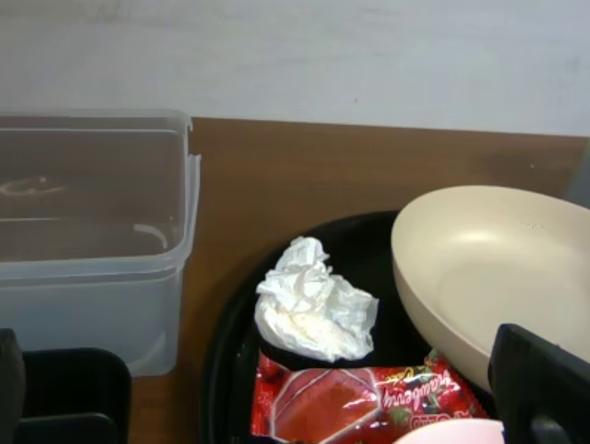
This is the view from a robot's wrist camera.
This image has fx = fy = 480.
Question: Within the frame, could more equal-width items be lined up side by side to the right of the shallow black tray at pixel (76,409) than to its left?
Answer: Yes

Question: The shallow black tray at pixel (76,409) should sit in the middle of the final image. Trimming is not allowed, only adding canvas: which side, left or right?
Answer: Left

